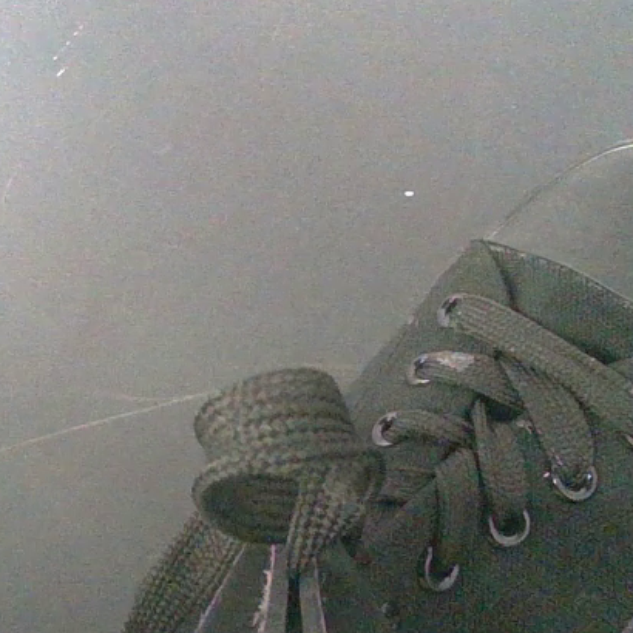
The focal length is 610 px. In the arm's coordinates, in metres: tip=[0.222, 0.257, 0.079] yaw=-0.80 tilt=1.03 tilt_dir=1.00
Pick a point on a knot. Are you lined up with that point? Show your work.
Knot: pixel (291, 474)
Spot straight below the gripper: (293, 562)
Offset right in the picture ≈ 0.004 m
Offset up in the picture ≈ 0.010 m
Picture right, in the arm's axes = (cos(yaw), sin(yaw)) = (cos(-0.80), sin(-0.80)) = (0.697, -0.717)
Picture up, in the arm's axes = (-sin(yaw), cos(yaw)) = (0.717, 0.697)
Move = offset right · picture right + offset up · picture up = 0.004 · (0.697, -0.717) + 0.010 · (0.717, 0.697) = (0.010, 0.004) m
Target = tip + move = (0.222, 0.257) + (0.010, 0.004) = (0.232, 0.261) m
Distance to move = √(0.010² + 0.004²) = 0.011 m
Lined up (within 0.02 m)? 0.011 < 0.02, so yes
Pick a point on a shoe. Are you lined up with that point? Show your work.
Shoe: pixel (521, 527)
Spot straight below the gripper: (293, 562)
Offset right in the picture ≈ 0.035 m
Offset up in the picture ≈ 0.010 m
Picture right, in the arm's axes = (cos(yaw), sin(yaw)) = (cos(-0.80), sin(-0.80)) = (0.697, -0.717)
Picture up, in the arm's axes = (-sin(yaw), cos(yaw)) = (0.717, 0.697)
Move = offset right · picture right + offset up · picture up = 0.035 · (0.697, -0.717) + 0.010 · (0.717, 0.697) = (0.032, -0.018) m
Target = tip + move = (0.222, 0.257) + (0.032, -0.018) = (0.254, 0.239) m
Distance to move = √(0.032² + (-0.018)²) = 0.037 m
Lined up (within 0.02 m)? 0.037 ≥ 0.02, so no
